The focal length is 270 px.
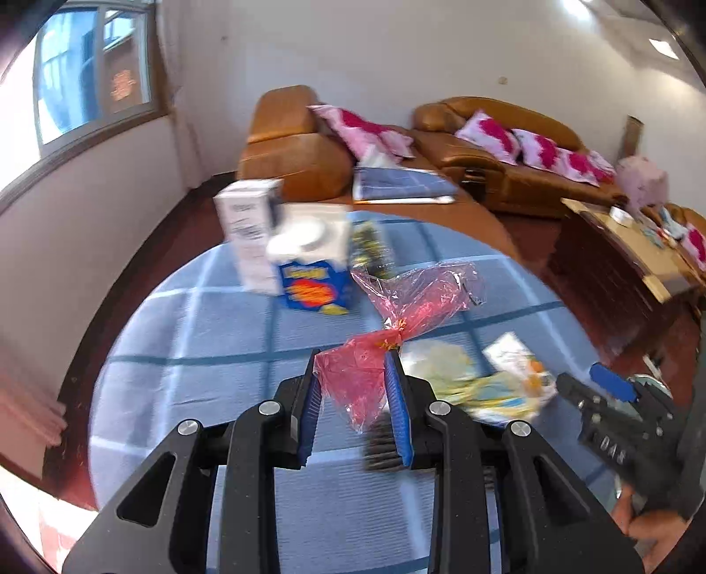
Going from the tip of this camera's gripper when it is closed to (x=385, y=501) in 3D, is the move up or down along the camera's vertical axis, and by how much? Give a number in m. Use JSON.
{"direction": "down", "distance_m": 0.120}

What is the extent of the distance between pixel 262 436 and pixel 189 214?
2202 mm

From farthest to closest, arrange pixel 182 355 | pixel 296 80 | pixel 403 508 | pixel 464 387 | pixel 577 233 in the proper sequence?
pixel 296 80 → pixel 577 233 → pixel 182 355 → pixel 464 387 → pixel 403 508

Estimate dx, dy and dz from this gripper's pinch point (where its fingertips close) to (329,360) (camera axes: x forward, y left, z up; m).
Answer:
(-0.001, 0.011, 0.001)

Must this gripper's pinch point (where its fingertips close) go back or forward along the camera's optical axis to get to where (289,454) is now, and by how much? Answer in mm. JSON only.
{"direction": "back", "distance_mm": 70}

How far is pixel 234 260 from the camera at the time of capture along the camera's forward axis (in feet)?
1.163

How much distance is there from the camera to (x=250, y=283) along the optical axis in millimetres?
306

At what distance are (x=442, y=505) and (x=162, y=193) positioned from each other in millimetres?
2251

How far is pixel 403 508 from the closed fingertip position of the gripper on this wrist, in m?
0.132

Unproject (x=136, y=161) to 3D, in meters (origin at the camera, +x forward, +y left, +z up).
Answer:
(1.210, 1.429, 0.850)

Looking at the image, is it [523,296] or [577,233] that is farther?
[577,233]

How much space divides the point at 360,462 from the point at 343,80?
2502 mm

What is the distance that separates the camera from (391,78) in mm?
1812

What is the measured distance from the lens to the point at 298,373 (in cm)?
24.0

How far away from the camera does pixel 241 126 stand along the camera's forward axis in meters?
1.924

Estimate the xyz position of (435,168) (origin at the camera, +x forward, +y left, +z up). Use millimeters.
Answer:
(1453, -485, 727)

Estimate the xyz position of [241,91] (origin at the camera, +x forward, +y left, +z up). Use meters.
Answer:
(1.712, 0.957, 1.695)

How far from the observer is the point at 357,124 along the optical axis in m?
1.147

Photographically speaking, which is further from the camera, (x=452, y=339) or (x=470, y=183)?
(x=470, y=183)

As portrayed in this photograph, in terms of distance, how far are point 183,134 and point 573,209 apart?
2.744m

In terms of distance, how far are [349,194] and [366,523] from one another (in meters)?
1.046

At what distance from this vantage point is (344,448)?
0.189 m

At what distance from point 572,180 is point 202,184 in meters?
3.285

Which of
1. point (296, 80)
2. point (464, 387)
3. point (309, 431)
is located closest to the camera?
point (309, 431)

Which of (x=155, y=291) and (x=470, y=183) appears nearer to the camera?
(x=155, y=291)

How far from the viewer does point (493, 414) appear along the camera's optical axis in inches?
6.96

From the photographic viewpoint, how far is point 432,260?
353 mm
